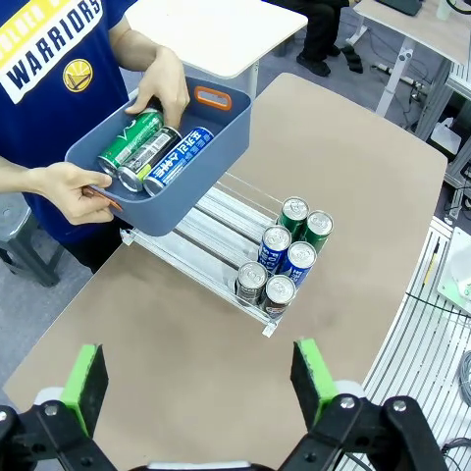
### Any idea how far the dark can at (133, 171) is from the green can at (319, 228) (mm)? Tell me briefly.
Roughly 342 mm.

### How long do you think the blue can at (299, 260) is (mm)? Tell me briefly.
70 mm or so.

